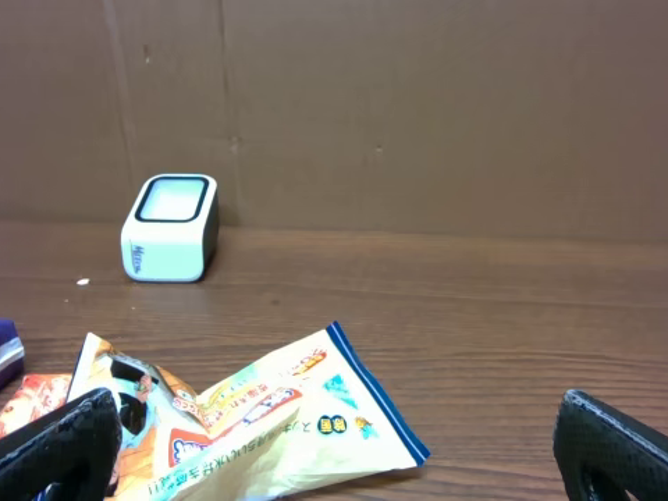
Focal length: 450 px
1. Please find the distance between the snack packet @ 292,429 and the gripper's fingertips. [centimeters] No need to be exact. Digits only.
19
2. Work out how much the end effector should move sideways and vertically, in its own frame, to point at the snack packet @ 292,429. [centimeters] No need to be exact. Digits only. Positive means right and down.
-3, 14
